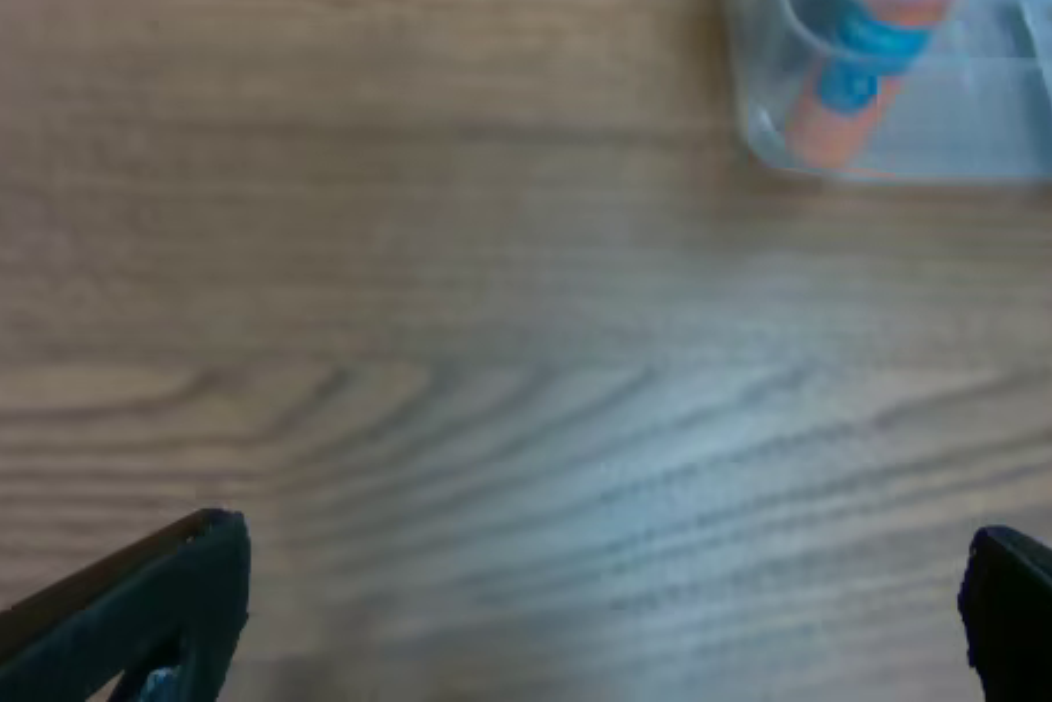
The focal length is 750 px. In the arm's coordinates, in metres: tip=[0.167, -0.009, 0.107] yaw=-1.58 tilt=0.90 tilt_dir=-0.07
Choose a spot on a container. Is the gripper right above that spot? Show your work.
Container: at (977, 125)
Going straight down, the gripper lands at: (565, 598)
Offset right in the picture: about 0.150 m
Offset up in the picture: about 0.166 m
Picture right, in the arm's axes = (cos(yaw), sin(yaw)) = (cos(-1.58), sin(-1.58)) = (-0.009, -1.000)
Picture up, in the arm's axes = (-sin(yaw), cos(yaw)) = (1.000, -0.009)
Move = offset right * picture right + offset up * picture up = 0.150 * (-0.009, -1.000) + 0.166 * (1.000, -0.009) = (0.165, -0.151) m
Target = tip + move = (0.167, -0.009) + (0.165, -0.151) = (0.332, -0.160) m
Distance to move = sqrt(0.165^2 + (-0.151)^2) = 0.224 m
Lined up (within 0.02 m)? 0.224 >= 0.02, so no
